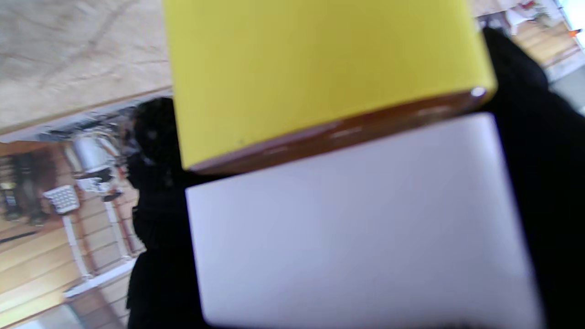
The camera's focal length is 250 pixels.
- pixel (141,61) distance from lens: 27.4 centimeters
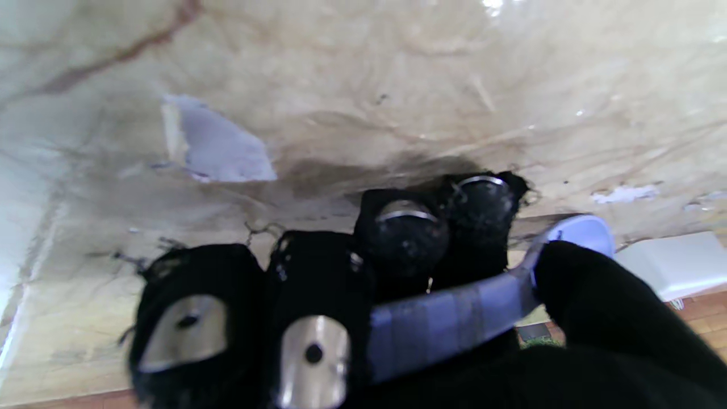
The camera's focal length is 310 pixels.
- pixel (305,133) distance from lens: 7.1 centimeters
